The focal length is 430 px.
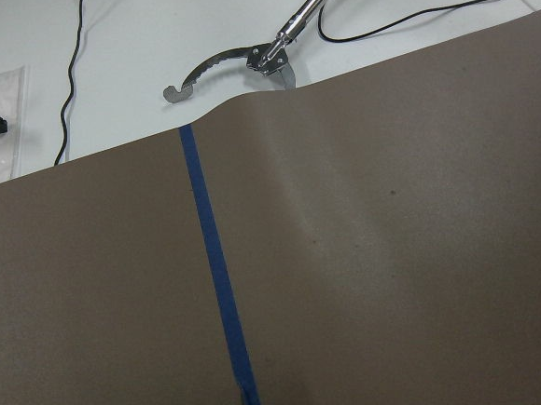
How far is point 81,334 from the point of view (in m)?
0.263

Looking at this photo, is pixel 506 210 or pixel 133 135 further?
pixel 133 135

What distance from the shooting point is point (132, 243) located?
11.47 inches

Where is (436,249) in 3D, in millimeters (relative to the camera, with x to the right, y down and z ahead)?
(98, 28, 255)

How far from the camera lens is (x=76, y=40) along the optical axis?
60.8 cm

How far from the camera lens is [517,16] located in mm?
504

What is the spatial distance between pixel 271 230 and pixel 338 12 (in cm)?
39.0

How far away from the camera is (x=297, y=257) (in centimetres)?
26.6

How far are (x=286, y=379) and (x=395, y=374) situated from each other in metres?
0.057

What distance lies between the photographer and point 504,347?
0.724ft

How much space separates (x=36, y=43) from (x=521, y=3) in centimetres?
64.0

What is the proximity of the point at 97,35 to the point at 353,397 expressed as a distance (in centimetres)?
58.3

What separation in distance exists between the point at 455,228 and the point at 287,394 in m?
0.137

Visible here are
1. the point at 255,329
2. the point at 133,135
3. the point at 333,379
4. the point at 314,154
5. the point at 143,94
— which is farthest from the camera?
the point at 143,94

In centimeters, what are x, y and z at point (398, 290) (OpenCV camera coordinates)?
(7.3, 5.0, 24.5)

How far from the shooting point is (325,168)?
298 millimetres

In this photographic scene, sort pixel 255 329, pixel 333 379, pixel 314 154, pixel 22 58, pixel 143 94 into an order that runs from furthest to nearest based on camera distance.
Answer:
pixel 22 58, pixel 143 94, pixel 314 154, pixel 255 329, pixel 333 379

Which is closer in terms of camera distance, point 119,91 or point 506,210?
point 506,210

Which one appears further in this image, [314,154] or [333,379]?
[314,154]

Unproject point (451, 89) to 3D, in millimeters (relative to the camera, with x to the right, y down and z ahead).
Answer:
(133, -83, 318)

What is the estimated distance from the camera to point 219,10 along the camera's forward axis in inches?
23.36

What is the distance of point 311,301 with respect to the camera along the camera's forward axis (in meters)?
0.250

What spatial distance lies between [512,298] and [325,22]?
0.425 m
